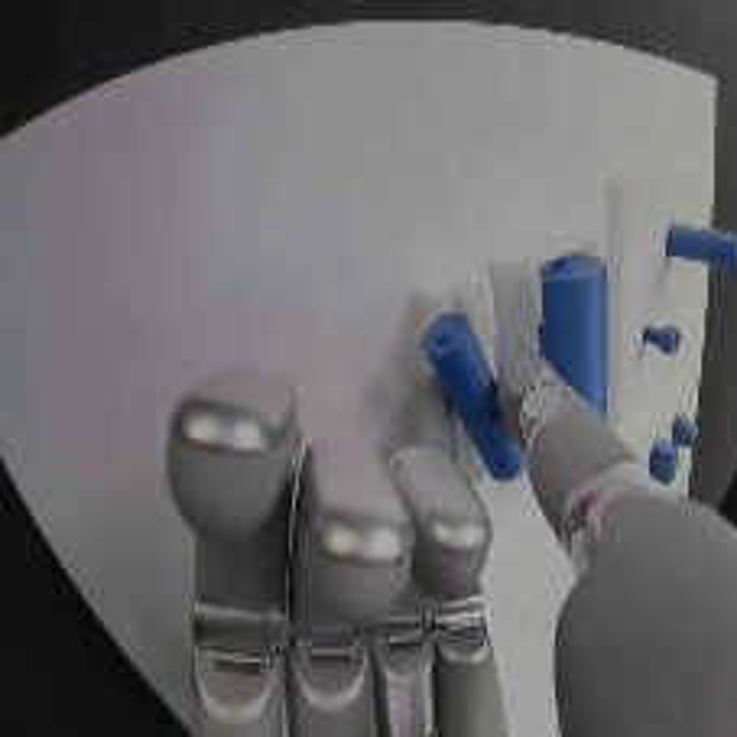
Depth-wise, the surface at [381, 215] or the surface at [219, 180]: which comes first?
The surface at [219, 180].
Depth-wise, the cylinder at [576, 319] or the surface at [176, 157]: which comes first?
The surface at [176, 157].
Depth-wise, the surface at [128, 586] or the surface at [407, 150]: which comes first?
The surface at [128, 586].
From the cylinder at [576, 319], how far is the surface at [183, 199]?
11.5 centimeters.
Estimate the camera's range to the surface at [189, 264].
10.0 centimeters.
